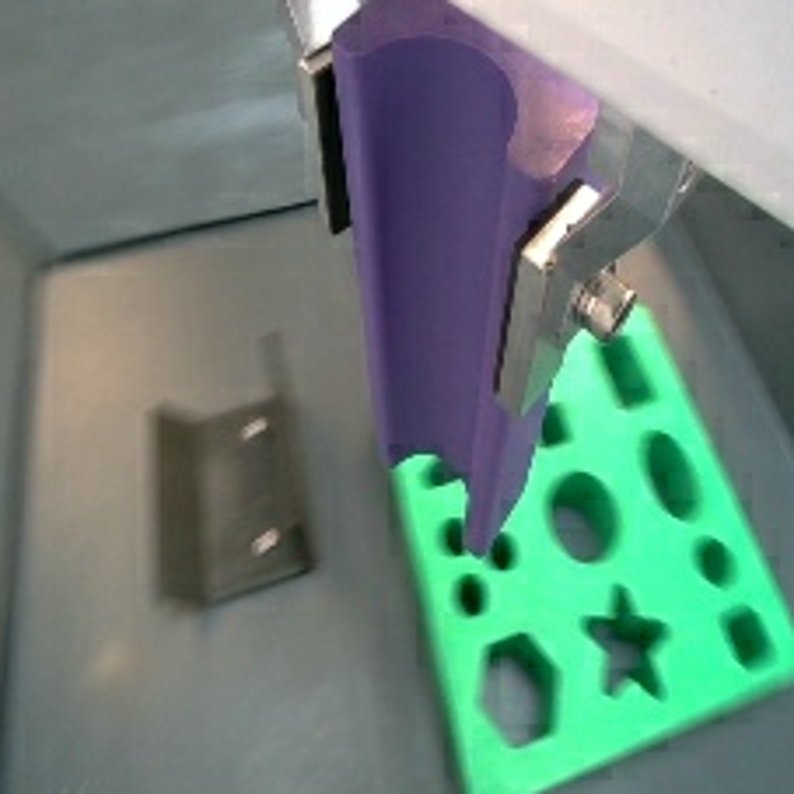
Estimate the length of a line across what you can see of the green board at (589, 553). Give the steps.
Actual span ≈ 23.0 cm
Edge pixels: (429, 626), (728, 490)
Apparent span = √((728 − 429)² + (626 − 490)²) = 328 px
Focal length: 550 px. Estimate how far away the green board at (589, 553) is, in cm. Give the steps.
Distance = focal length × actual span ÷ apparent span = 550 × 23.0 ÷ 328 = 38.6 cm
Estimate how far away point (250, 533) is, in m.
0.42
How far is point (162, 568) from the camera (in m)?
0.38
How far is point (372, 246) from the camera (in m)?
0.16
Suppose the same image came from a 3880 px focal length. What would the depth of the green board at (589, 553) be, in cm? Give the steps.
Distance = focal length × actual span ÷ apparent span = 3880 × 23.0 ÷ 328 = 272.1 cm
